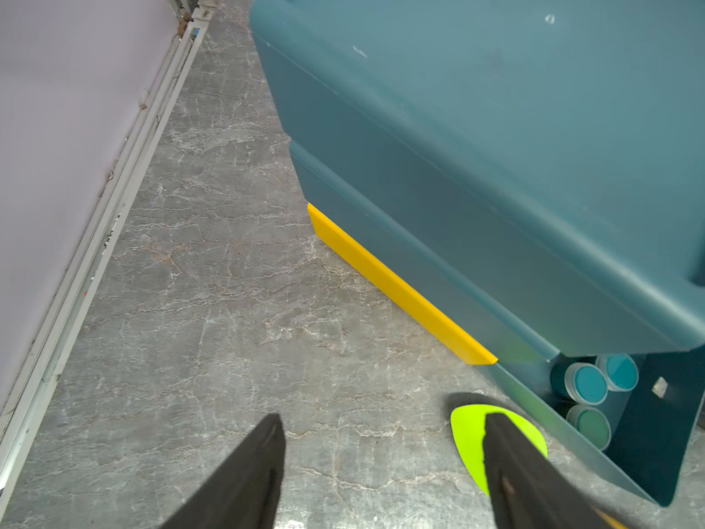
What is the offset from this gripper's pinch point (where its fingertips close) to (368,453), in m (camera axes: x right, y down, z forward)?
(0.007, 0.111, 0.175)

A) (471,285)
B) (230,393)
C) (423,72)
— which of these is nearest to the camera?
(423,72)

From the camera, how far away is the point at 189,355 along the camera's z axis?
0.303m

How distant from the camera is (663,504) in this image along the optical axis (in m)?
0.196

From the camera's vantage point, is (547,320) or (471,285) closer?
(547,320)

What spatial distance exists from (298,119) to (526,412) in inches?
12.03

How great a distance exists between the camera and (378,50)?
0.119 m

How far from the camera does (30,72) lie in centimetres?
32.2

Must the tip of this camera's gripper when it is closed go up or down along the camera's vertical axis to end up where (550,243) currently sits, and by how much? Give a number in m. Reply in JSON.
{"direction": "up", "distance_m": 0.056}

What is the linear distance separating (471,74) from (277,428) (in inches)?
5.50

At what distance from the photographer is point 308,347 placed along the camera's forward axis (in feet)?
0.986

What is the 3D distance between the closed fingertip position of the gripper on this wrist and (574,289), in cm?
8.7

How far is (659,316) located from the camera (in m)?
0.088

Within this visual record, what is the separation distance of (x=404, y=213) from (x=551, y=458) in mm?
273

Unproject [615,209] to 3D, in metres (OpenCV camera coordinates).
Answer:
(0.093, -0.018, 0.096)

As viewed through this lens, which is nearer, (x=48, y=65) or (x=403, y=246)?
(x=403, y=246)

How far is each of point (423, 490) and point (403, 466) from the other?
25 millimetres

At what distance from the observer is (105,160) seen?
0.406 m

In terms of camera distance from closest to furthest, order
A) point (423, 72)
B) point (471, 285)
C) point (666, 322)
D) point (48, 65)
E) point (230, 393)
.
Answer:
point (666, 322) → point (423, 72) → point (471, 285) → point (230, 393) → point (48, 65)

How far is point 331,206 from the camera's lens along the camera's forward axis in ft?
0.738

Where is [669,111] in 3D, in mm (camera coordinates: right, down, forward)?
(128, -58, 107)

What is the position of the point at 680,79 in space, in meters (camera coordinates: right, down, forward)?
(0.139, -0.074, 0.112)

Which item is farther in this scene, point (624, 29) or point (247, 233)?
point (247, 233)

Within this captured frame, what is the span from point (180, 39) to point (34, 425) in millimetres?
488

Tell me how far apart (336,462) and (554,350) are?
0.686ft

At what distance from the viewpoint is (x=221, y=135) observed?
0.382 metres

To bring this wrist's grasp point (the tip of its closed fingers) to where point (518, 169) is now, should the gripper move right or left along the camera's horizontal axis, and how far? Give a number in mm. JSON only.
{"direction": "right", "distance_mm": 50}
